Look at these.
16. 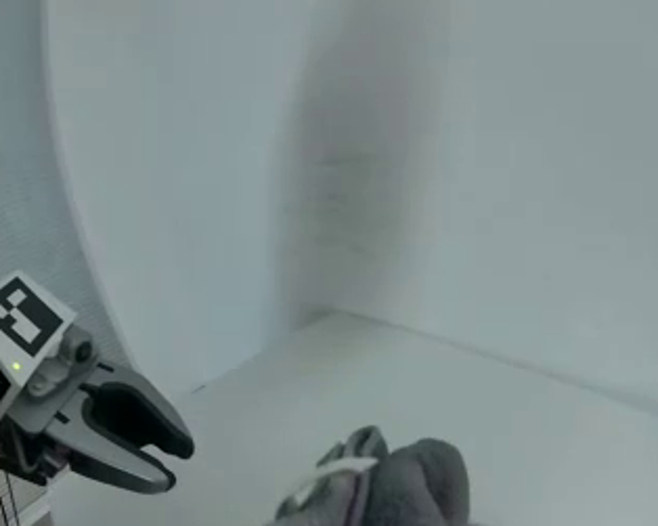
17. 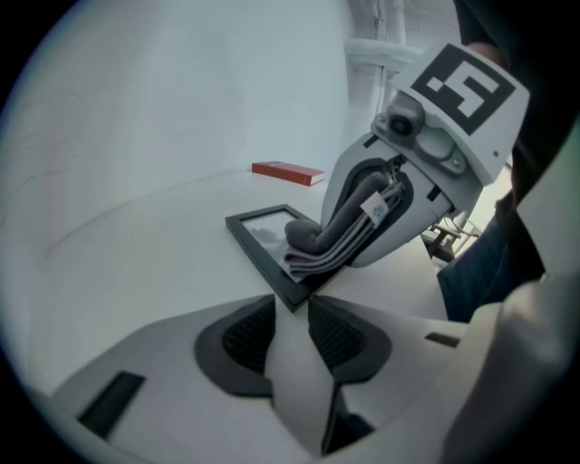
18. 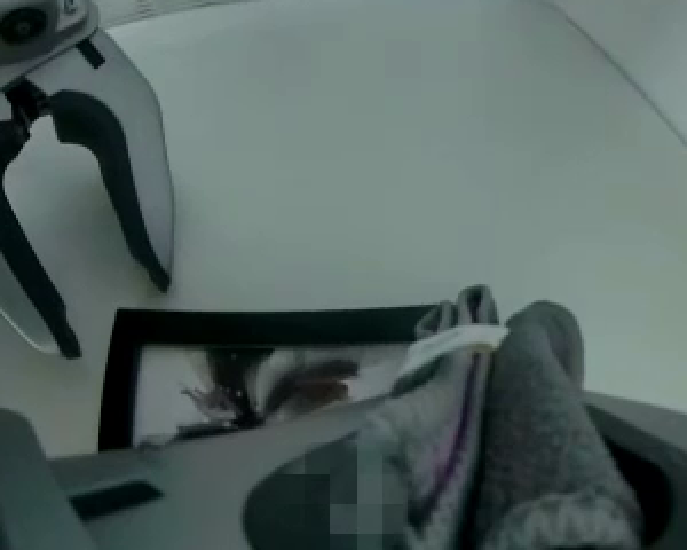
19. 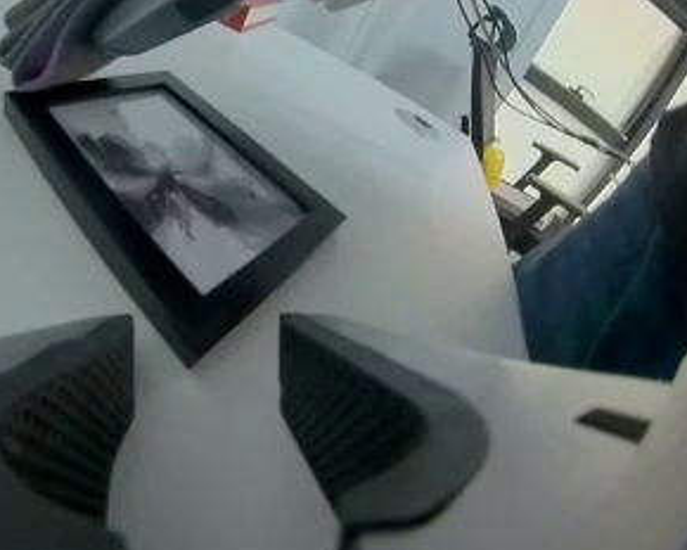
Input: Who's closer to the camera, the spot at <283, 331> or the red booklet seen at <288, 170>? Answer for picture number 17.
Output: spot at <283, 331>
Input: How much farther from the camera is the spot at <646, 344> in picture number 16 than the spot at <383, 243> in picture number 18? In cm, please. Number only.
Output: 9
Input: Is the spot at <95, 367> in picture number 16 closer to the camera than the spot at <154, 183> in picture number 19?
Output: no
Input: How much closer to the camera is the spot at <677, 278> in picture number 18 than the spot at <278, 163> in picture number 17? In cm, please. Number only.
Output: 40
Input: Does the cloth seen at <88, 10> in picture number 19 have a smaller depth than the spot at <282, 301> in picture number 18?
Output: yes
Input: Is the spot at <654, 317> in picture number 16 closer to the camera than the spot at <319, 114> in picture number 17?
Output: yes
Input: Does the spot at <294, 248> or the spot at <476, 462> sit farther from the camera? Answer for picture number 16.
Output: spot at <294, 248>
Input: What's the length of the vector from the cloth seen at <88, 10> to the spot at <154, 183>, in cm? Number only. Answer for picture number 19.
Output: 9
